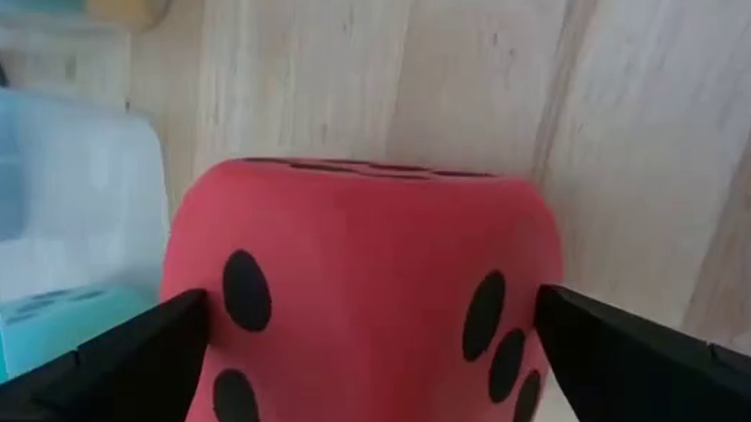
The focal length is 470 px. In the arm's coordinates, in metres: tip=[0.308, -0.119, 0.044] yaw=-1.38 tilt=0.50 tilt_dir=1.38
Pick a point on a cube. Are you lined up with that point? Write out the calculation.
Cube: at (366, 319)
Going straight down, the gripper lands at: (369, 302)
Error right in the picture ≈ 0.010 m
Error up in the picture ≈ 0.006 m, after correcting for the viewing angle (in raw pixels, the point is below the landing spot)
Picture right, in the arm's axes = (cos(yaw), sin(yaw)) = (cos(-1.38), sin(-1.38)) = (0.190, -0.982)
Picture up, in the arm's axes = (-sin(yaw), cos(yaw)) = (0.982, 0.190)
Move = error right × picture right + error up × picture up = 0.010 × (0.190, -0.982) + 0.006 × (0.982, 0.190) = (0.008, -0.009) m
Goal = tip + move = (0.308, -0.119) + (0.008, -0.009) = (0.316, -0.128) m
Length of the move = √(0.008² + (-0.009)²) = 0.012 m
Lined up (within 0.02 m)? 0.012 < 0.02, so yes
